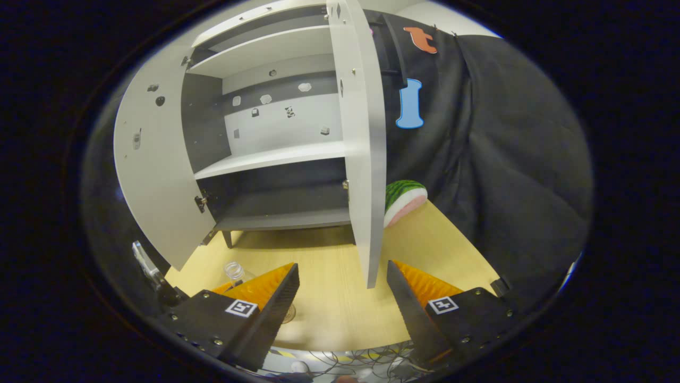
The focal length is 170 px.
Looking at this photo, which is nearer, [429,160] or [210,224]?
[210,224]

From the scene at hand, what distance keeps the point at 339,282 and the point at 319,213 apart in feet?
0.829

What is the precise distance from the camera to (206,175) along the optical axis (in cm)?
38.4

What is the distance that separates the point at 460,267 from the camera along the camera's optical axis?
38.9 centimetres

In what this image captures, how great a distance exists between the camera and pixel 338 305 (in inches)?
13.95

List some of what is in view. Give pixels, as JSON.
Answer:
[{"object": "bottle", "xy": [234, 273]}]

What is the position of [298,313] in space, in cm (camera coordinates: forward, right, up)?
(33.4, -11.0, -35.0)

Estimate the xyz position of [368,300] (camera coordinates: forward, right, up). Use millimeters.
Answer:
(359, 76, -311)

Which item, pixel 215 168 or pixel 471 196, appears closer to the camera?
pixel 215 168

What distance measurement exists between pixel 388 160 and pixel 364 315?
2.361ft

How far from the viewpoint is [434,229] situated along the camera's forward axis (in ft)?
1.852

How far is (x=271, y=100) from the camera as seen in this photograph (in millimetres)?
527

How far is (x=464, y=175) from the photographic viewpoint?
791 millimetres

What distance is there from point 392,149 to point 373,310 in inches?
28.68

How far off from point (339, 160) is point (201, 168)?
1.772ft

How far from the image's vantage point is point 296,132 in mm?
605

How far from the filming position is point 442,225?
0.573 m

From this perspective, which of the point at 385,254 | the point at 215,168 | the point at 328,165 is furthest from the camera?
the point at 328,165
